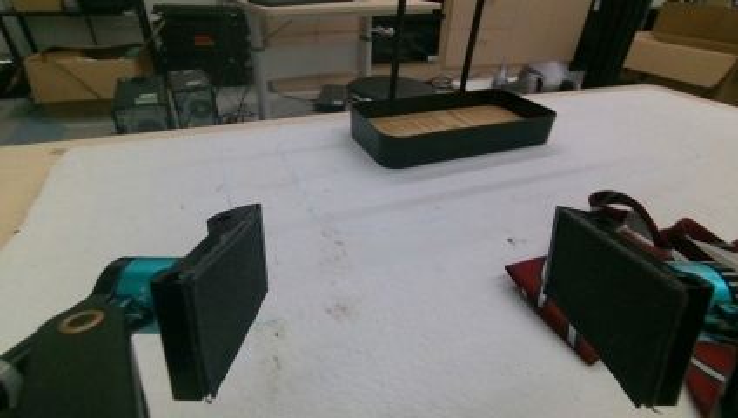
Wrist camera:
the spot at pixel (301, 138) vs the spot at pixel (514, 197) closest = The spot at pixel (514, 197)
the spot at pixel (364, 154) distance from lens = 35.6 cm
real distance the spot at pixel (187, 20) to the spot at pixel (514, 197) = 259.6 cm
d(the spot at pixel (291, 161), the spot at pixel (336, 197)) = 7.4 cm
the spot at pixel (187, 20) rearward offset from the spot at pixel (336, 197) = 199.3 cm
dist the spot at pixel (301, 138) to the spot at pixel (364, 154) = 7.0 cm
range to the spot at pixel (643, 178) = 34.0 cm
